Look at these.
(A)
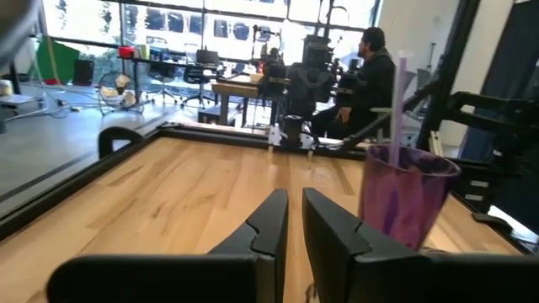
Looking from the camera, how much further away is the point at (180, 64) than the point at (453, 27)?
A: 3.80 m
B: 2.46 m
A: 3.80 m
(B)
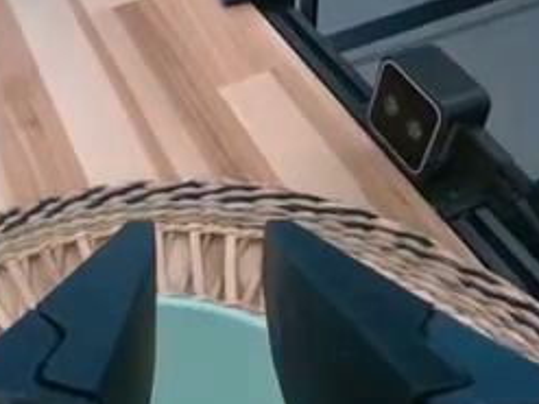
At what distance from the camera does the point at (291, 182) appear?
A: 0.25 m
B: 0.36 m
B: 0.36 m
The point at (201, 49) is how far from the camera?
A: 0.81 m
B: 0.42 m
B: 0.42 m
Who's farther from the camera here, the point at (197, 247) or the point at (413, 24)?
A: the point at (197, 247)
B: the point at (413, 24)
B: the point at (413, 24)
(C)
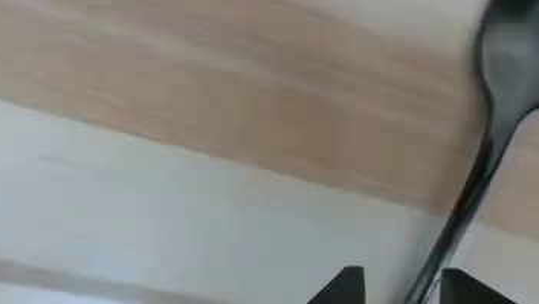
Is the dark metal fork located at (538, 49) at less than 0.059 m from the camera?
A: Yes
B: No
B: No
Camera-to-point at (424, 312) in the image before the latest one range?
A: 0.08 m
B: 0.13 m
A: 0.08 m
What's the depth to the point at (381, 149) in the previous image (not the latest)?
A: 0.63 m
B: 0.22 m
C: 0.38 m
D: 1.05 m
C: 0.38 m
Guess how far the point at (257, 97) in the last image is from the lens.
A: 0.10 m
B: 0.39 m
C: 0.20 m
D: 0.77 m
A: 0.10 m
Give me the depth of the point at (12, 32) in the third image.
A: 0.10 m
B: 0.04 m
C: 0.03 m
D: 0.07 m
A: 0.10 m
